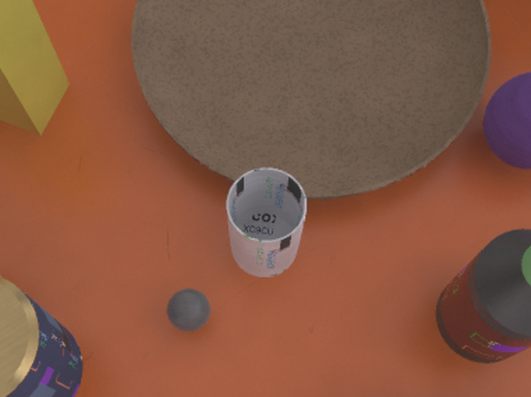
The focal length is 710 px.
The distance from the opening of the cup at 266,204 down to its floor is 2.8 inches.
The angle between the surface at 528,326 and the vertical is 36 deg.
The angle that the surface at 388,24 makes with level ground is 0 deg.
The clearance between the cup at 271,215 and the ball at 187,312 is 1.3 inches.
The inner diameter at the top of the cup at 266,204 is 1.8 inches.
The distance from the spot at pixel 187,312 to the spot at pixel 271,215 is 3.8 inches.
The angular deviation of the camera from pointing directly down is 23 deg.
